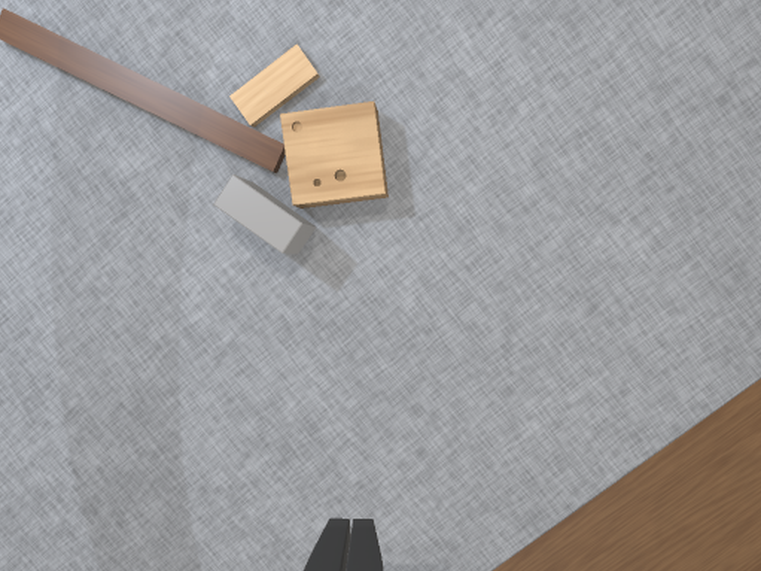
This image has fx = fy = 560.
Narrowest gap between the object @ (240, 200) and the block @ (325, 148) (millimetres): 5
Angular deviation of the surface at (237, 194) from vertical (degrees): 90
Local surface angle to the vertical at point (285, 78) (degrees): 90
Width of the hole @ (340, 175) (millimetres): 8
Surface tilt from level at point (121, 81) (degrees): 0
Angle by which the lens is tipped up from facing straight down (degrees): 6
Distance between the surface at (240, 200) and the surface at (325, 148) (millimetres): 68
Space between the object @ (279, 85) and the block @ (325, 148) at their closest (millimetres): 13
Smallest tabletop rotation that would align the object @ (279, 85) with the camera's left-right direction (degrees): 36
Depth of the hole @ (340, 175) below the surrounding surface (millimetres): 7
